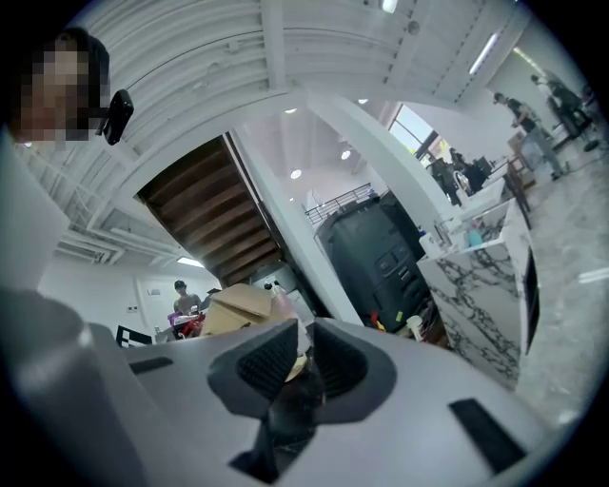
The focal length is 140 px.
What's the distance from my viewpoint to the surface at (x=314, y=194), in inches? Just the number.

228.5

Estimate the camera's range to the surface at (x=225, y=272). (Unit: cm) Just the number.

226.7

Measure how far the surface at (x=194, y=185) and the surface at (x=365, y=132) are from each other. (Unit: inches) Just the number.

75.3

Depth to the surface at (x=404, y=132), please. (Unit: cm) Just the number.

424.4

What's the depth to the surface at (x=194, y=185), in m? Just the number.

1.426

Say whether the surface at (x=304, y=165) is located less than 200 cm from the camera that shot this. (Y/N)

N

